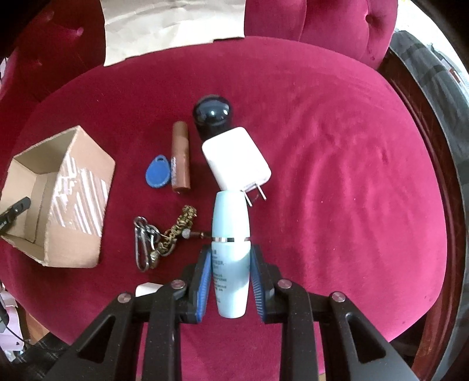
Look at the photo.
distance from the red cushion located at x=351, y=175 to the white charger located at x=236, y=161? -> Somewhere around 13.7 centimetres.
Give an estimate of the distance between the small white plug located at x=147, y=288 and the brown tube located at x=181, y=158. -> roughly 11.6 centimetres
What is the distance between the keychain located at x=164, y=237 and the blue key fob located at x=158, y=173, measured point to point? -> Best guess: 6.3 centimetres.
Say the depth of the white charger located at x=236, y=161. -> 14.4 centimetres from the camera.
